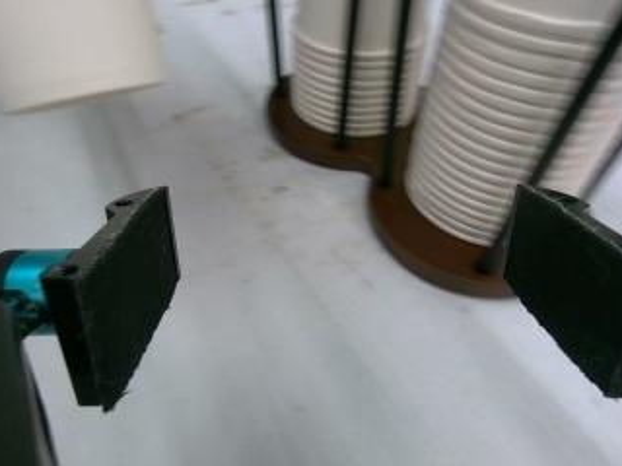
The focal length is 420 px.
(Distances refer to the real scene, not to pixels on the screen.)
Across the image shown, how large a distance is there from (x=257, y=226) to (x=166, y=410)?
0.093 m

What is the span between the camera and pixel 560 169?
156 mm

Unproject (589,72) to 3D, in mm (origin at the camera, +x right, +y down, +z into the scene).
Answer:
(75, -43, 114)

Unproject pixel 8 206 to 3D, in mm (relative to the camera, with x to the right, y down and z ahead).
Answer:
(-158, -14, 218)

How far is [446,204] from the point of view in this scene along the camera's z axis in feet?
0.602

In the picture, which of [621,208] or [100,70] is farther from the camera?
[621,208]

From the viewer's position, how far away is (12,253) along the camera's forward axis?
79 millimetres

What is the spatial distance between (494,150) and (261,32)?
0.899 feet

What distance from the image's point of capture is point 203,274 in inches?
7.46

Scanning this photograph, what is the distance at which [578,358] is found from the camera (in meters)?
0.081

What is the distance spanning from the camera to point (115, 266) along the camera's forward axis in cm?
7.4

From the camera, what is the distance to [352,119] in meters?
0.231

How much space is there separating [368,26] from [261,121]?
0.097m

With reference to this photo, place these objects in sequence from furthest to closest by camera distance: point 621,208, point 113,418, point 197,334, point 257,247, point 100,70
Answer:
point 621,208, point 257,247, point 197,334, point 113,418, point 100,70

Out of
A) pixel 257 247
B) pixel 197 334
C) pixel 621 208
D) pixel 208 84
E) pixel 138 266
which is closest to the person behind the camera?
pixel 138 266

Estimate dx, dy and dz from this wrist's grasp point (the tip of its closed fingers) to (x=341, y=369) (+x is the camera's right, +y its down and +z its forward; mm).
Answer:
(4, 46, 48)

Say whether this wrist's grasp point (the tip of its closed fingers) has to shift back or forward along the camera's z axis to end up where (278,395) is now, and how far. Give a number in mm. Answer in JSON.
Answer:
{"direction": "forward", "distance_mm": 41}

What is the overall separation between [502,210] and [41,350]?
19.1 cm

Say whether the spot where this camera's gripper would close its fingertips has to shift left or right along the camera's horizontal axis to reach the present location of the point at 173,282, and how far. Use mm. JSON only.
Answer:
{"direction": "left", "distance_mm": 40}

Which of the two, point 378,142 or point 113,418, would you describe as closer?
point 113,418

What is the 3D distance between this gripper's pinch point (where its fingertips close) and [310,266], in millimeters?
81

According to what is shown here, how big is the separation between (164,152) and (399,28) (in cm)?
15.4

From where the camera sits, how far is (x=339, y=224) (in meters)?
0.210

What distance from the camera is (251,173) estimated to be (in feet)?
0.772

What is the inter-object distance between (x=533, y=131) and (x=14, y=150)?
27.5 cm

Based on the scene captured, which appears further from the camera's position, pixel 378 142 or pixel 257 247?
pixel 378 142

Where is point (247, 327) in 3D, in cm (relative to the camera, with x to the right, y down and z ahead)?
(-2.6, 3.8, 17.2)
